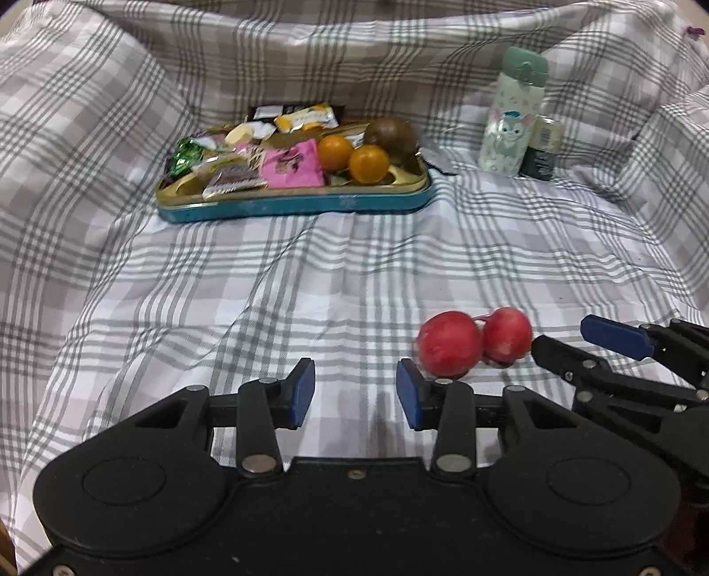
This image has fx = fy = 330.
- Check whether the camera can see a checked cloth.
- Yes
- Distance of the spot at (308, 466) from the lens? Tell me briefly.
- I'd estimate 0.060 m.
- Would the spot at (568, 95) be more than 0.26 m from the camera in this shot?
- Yes
